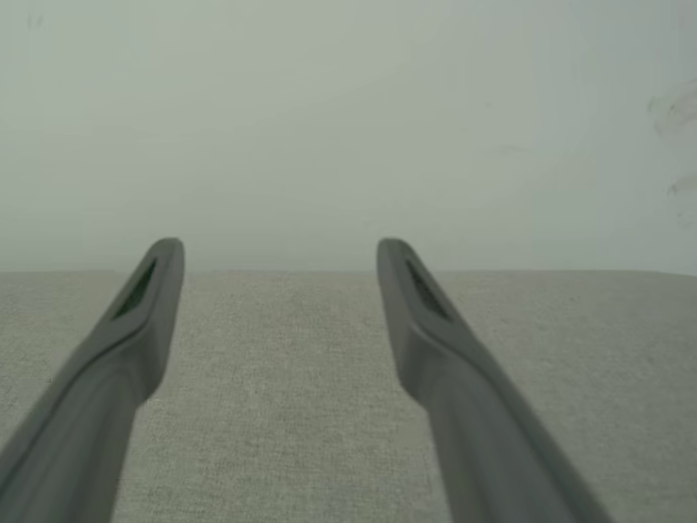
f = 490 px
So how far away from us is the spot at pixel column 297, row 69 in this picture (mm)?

~537 millimetres

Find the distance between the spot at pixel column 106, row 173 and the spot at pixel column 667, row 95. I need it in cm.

~66.0 centimetres

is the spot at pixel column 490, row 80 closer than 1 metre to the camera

Yes

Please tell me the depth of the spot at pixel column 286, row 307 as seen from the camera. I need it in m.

~0.401 metres

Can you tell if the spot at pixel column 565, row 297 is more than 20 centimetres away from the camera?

Yes

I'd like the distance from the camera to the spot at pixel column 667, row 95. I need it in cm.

~56.6 centimetres

